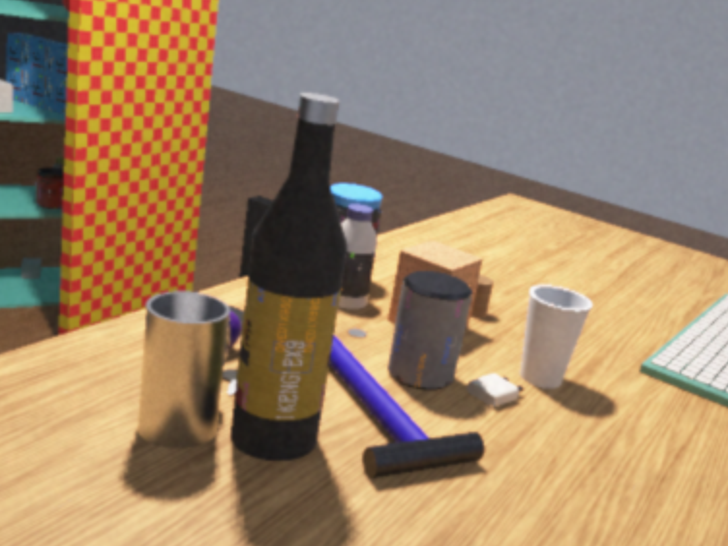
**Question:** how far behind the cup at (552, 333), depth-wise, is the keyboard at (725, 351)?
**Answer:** How much farther the keyboard at (725, 351) is than the cup at (552, 333) from the camera: 6.9 inches.

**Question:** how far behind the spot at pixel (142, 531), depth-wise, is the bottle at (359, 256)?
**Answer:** How much farther the bottle at (359, 256) is than the spot at pixel (142, 531) from the camera: 16.6 inches.

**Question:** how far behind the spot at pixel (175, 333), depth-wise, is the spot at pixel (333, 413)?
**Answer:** How much farther the spot at pixel (333, 413) is than the spot at pixel (175, 333) from the camera: 4.9 inches.

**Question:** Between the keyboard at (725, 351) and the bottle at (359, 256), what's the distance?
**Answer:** The straight-line distance between the keyboard at (725, 351) and the bottle at (359, 256) is 19.9 inches.

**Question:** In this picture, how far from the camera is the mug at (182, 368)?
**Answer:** Seen from the camera, the mug at (182, 368) lies at a depth of 27.2 inches.

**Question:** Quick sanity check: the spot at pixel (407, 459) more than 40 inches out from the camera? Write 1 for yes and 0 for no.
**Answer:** 0

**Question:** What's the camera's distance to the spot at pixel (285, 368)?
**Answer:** From where the picture was taken, the spot at pixel (285, 368) is about 27.0 inches away.

